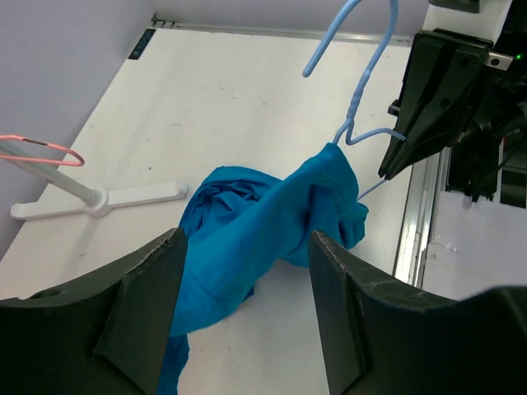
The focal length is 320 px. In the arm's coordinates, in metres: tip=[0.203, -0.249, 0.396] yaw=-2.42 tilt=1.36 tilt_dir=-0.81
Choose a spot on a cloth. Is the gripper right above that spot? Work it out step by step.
Cloth: at (248, 218)
Going straight down, the gripper lands at: (301, 325)
Offset right in the picture ≈ -0.011 m
Offset up in the picture ≈ 0.035 m
Picture right, in the arm's axes = (cos(yaw), sin(yaw)) = (cos(-2.42), sin(-2.42)) = (-0.751, -0.661)
Picture up, in the arm's axes = (-sin(yaw), cos(yaw)) = (0.661, -0.751)
Move = offset right × picture right + offset up × picture up = -0.011 × (-0.751, -0.661) + 0.035 × (0.661, -0.751) = (0.031, -0.019) m
Target = tip + move = (0.203, -0.249) + (0.031, -0.019) = (0.234, -0.268) m
Distance to move = √(0.031² + (-0.019)²) = 0.036 m
Lined up (within 0.02 m)? 0.036 ≥ 0.02, so no
